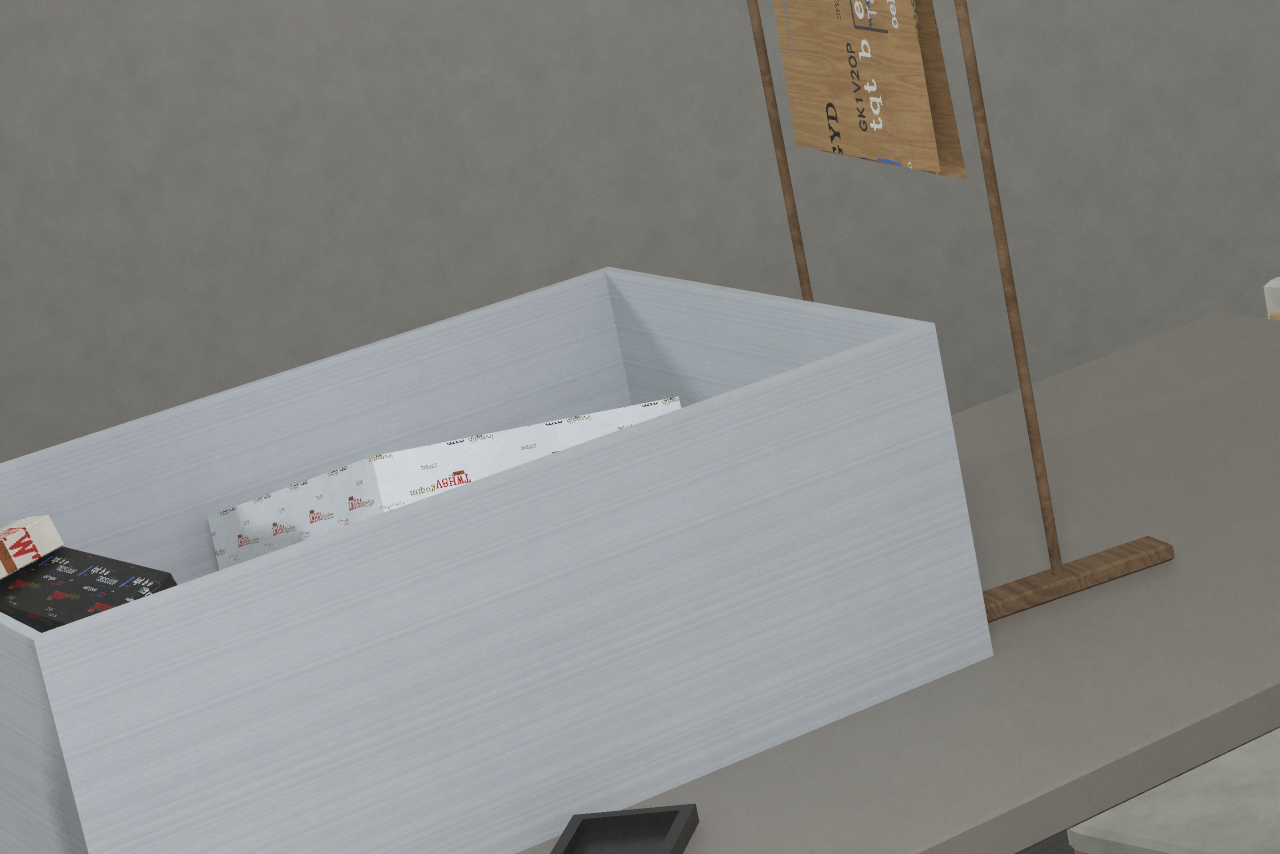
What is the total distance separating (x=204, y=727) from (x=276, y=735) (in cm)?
4.4

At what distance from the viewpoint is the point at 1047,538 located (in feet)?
7.077

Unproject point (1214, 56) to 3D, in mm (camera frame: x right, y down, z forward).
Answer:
(910, -587, 5201)

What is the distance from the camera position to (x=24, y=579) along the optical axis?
2033mm

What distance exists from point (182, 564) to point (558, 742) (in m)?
0.401

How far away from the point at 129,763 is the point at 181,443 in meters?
0.452

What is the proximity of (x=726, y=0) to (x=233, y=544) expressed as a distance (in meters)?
3.167

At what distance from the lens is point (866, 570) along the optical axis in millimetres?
2017

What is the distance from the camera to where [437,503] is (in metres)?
1.858

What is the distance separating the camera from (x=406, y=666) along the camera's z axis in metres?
1.861

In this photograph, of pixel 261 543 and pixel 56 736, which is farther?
pixel 261 543

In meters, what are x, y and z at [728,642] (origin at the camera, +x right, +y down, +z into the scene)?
(0.053, 0.129, 1.971)

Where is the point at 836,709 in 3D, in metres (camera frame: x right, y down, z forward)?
(0.121, 0.174, 2.019)

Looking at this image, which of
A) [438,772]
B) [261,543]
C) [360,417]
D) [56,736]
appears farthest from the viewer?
[360,417]

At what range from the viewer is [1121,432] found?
2485 millimetres

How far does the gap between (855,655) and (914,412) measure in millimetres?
154

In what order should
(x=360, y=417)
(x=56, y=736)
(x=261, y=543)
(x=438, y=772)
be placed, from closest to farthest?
(x=56, y=736) < (x=438, y=772) < (x=261, y=543) < (x=360, y=417)

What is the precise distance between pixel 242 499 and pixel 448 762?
40.5 centimetres

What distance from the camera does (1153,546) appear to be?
7.154 feet

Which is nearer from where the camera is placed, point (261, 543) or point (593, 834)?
point (593, 834)

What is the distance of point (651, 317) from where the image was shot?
231.0 centimetres

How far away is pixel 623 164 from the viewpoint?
5297 millimetres

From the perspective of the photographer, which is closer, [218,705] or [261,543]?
[218,705]
